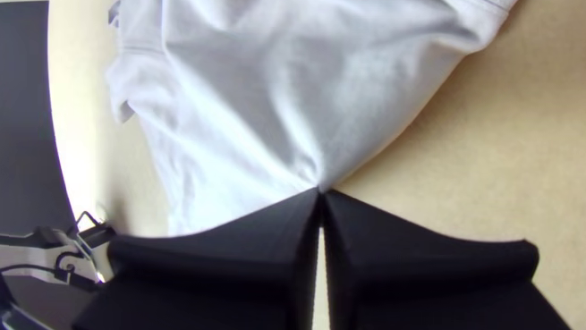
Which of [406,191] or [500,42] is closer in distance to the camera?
[500,42]

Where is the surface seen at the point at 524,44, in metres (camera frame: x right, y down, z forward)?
(0.102, -0.050, 0.100)

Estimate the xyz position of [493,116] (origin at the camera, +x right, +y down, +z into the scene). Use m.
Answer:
(0.091, -0.019, 0.118)

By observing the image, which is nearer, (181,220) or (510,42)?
(510,42)

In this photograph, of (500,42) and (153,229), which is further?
(153,229)

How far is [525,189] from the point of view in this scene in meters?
0.119

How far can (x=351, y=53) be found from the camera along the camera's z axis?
13.2cm

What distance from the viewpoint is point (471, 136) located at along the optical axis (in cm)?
12.7

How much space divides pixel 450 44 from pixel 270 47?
3.50 inches

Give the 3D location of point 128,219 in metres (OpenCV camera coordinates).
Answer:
(-0.210, 0.077, 0.350)

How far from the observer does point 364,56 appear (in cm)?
13.0

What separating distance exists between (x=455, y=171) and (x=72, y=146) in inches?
21.51

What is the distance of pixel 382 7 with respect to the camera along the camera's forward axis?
11.8 cm

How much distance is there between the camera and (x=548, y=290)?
0.122 meters

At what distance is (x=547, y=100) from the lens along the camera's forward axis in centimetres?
10.2

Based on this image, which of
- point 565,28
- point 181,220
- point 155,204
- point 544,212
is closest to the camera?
point 565,28

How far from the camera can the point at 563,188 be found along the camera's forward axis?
10.7 centimetres

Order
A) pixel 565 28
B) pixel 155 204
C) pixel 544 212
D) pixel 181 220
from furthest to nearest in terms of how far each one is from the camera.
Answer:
1. pixel 155 204
2. pixel 181 220
3. pixel 544 212
4. pixel 565 28

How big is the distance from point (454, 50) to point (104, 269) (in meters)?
0.475

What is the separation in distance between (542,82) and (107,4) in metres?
0.385

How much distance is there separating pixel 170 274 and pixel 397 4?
0.129m

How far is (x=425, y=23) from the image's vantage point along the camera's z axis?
0.112 m
